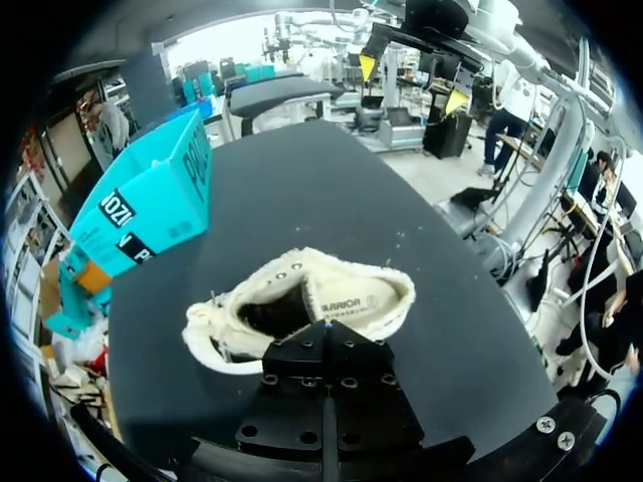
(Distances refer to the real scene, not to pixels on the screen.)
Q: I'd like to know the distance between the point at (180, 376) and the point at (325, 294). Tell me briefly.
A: 232 mm
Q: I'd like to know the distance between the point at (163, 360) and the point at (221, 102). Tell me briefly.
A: 1649 mm
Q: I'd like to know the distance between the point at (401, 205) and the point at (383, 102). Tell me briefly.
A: 2141 mm
